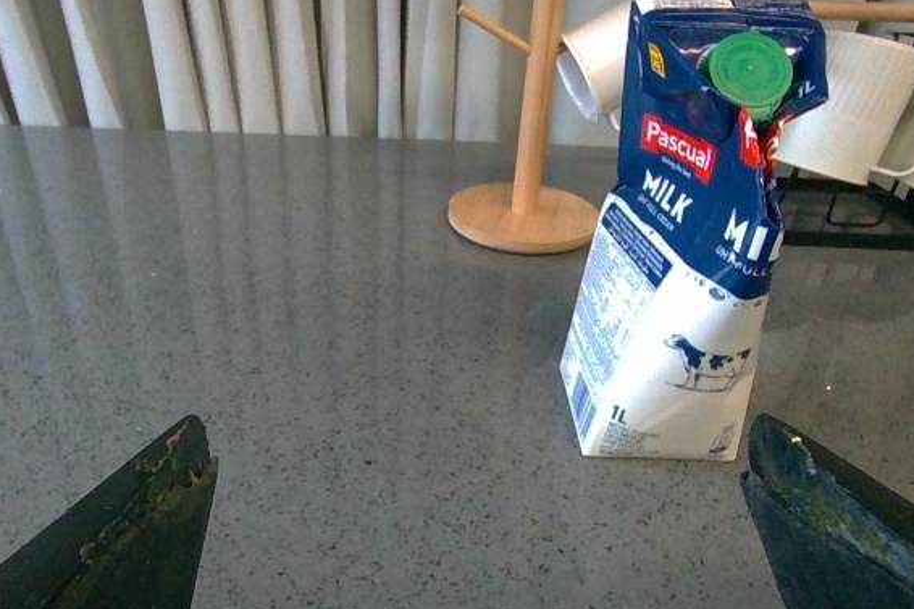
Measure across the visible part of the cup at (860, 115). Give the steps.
Real size ≈ 9.7 cm
Edges: (844, 179), (880, 38)
Apparent size = √((880 - 844)² + (179 - 38)²) = 146 px
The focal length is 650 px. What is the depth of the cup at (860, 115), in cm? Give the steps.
Depth = focal length × real size / apparent size = 650 × 9.7 / 146 = 43.2 cm
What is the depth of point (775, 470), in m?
0.091
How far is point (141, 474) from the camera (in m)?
0.081
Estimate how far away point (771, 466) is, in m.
0.092
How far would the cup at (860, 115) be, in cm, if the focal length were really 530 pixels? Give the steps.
Depth = focal length × real size / apparent size = 530 × 9.7 / 146 = 35.2 cm
